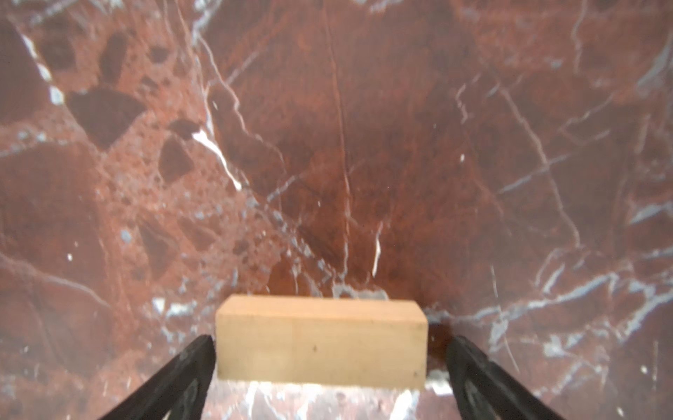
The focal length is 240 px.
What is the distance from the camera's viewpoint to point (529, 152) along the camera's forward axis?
0.09 metres

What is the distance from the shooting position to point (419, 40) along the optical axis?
88 mm

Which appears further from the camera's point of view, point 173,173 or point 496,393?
point 173,173

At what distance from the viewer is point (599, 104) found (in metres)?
0.09

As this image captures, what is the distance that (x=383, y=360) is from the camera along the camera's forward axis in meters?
0.08

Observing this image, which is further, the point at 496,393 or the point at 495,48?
the point at 495,48

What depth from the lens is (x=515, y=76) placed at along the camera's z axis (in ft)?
0.29

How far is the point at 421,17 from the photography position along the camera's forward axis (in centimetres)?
8.7

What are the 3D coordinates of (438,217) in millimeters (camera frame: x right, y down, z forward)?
(43, 2, 93)

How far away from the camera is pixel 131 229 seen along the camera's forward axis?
9.9cm

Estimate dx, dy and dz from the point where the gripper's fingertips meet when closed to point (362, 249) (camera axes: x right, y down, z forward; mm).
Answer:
(15, -36, 1)

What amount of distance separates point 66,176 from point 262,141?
0.275ft

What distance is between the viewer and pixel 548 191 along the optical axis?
0.09 meters

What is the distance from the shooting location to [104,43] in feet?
0.31

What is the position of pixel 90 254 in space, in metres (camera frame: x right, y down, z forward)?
(-0.101, 0.017, 0.101)

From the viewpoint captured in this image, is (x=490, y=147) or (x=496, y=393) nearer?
(x=496, y=393)

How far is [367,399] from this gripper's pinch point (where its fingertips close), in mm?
30

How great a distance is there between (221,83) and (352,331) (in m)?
0.10

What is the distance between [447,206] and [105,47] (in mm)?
146

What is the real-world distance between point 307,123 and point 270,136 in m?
0.01

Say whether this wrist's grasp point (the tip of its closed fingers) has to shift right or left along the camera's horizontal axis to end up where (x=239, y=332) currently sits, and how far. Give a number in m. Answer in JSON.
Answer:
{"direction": "left", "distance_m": 0.030}

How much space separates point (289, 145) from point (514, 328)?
0.11 metres

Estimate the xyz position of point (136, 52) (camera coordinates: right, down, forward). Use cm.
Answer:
(-7.5, -5.9, 9.3)

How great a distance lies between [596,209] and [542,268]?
0.093 ft

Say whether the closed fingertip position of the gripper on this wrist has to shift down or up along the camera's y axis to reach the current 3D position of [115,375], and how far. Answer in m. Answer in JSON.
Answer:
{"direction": "down", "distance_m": 0.017}
